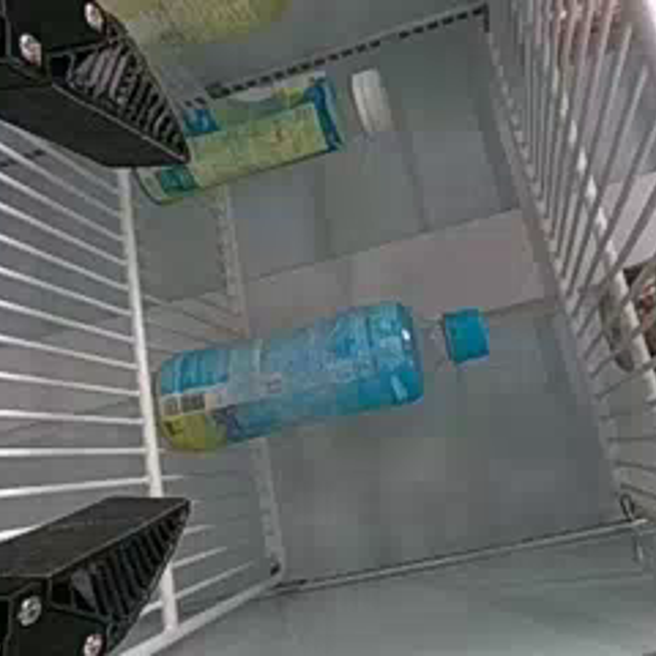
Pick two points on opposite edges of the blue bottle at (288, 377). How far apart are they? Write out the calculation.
Real size ≈ 20.0 cm
Edges: (159, 408), (484, 331)
Size in pixels = sqrt((484 - 159)^2 + (408 - 331)^2) = 334 px
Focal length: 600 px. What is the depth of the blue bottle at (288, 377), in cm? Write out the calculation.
Depth = focal length * real size / size in pixels = 600 * 20.0 / 334 = 35.9 cm
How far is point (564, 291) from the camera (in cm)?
48.3
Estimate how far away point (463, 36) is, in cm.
56.5
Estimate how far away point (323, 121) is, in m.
0.39
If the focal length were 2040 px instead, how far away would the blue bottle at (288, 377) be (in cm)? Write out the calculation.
Depth = focal length * real size / size in pixels = 2040 * 20.0 / 334 = 122.2 cm
